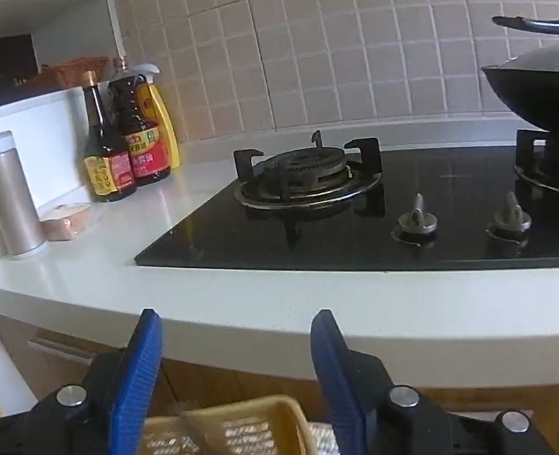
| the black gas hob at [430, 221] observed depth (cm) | 35.7 |
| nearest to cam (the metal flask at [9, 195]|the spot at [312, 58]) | metal flask at [9, 195] |
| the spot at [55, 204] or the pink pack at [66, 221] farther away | spot at [55, 204] |
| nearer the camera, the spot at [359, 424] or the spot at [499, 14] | spot at [359, 424] |
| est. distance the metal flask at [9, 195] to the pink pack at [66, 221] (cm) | 10.5 |
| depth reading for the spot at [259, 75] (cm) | 79.7 |
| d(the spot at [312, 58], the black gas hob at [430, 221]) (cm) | 52.3 |
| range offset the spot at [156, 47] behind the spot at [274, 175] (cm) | 27.9 |
